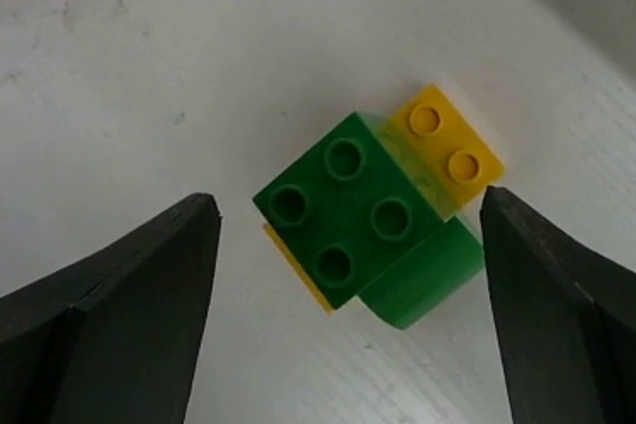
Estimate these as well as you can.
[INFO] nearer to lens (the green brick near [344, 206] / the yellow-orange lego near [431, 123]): the green brick
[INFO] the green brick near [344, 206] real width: 30 millimeters
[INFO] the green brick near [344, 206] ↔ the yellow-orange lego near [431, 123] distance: 47 millimeters
